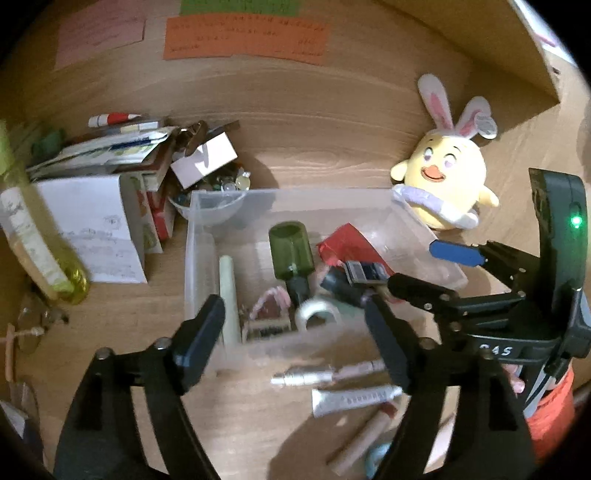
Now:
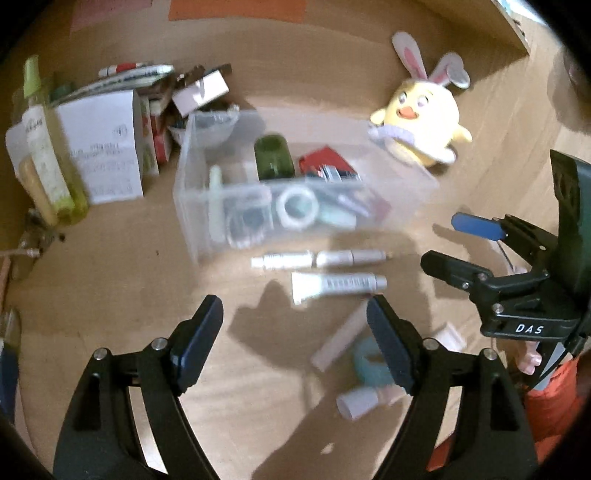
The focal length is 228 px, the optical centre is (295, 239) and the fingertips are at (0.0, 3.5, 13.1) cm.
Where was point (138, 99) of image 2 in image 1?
[129, 179]
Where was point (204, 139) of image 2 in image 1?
[211, 216]
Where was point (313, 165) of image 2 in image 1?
[333, 251]
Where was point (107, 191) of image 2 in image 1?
[107, 272]
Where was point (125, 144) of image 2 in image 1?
[120, 236]
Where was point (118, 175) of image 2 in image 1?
[117, 260]
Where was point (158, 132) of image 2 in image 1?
[157, 208]
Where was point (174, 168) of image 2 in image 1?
[179, 246]
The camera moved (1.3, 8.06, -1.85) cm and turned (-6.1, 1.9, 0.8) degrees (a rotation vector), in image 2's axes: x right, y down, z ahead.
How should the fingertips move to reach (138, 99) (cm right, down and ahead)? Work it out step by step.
Match in image 1: (129, 179)
Lens distortion: too large to triangulate
Estimated depth ≈ 16.2 cm
Right of the camera ≈ -16.5 cm
Down from the camera ≈ -14.8 cm
From the fingertips = (right, down, depth) - fingertips = (-16.5, -14.8, 16.2) - (0.0, 3.5, 13.1) = (-16.5, -18.3, 3.1) cm
Would closing now pinch that exact spot? no
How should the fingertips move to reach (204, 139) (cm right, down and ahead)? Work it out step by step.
Match in image 1: (211, 216)
Lens distortion: too large to triangulate
Estimated depth ≈ 25.1 cm
Right of the camera ≈ -11.4 cm
Down from the camera ≈ -12.7 cm
From the fingertips = (right, down, depth) - fingertips = (-11.4, -12.7, 25.1) - (0.0, 3.5, 13.1) = (-11.4, -16.2, 12.0) cm
Would closing now pinch that exact spot? no
